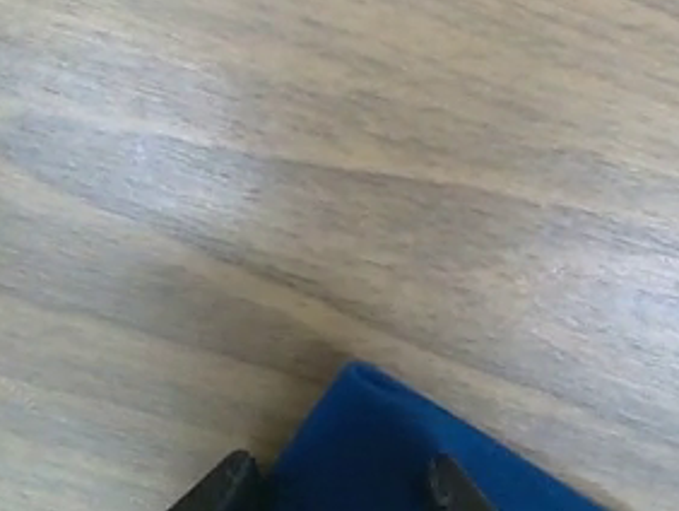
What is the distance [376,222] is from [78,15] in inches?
2.08

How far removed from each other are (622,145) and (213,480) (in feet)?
0.260

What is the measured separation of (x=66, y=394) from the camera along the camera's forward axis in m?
0.149

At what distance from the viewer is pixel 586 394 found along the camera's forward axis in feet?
0.493

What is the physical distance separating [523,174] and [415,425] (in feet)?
0.140

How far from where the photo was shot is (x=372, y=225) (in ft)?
0.480

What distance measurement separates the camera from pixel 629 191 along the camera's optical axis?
146mm

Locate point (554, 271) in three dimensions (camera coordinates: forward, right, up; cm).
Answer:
(14.8, 3.4, -0.3)

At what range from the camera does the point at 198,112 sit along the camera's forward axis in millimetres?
144

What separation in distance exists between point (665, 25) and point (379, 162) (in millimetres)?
48

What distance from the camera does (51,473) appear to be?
151mm

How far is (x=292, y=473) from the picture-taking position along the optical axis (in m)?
0.150

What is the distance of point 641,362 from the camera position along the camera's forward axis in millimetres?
150

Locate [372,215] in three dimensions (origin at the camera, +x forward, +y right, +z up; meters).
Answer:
(0.146, 0.005, 0.006)

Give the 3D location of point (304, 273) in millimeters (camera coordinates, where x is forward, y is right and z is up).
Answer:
(147, -5, -3)

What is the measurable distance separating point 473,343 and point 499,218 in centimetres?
2.0

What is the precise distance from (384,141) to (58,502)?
7.8 cm

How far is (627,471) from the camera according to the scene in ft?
0.498
